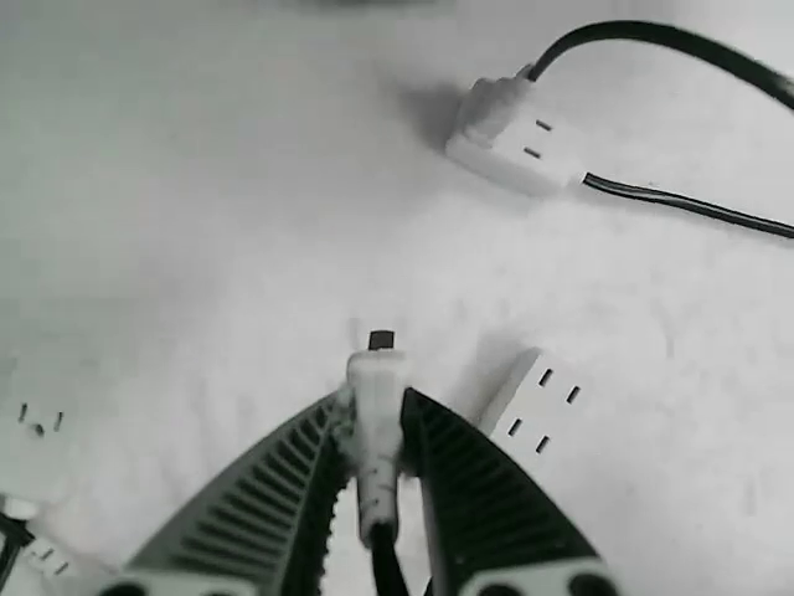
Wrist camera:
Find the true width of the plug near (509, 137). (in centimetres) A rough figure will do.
It measures about 3 centimetres.
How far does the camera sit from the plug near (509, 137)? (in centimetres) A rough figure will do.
Somewhere near 21 centimetres.
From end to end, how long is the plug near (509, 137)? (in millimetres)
Approximately 49 millimetres.
